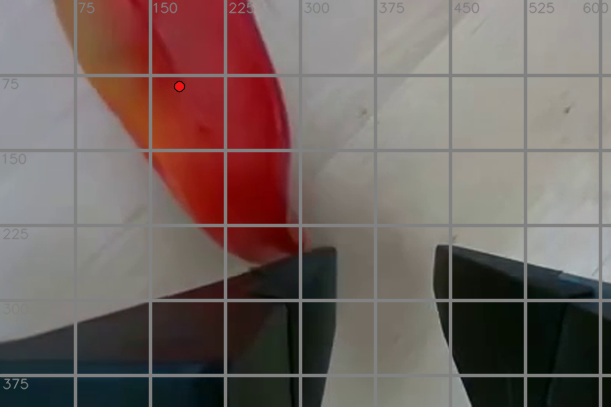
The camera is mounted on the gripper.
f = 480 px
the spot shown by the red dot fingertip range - 6 centimeters
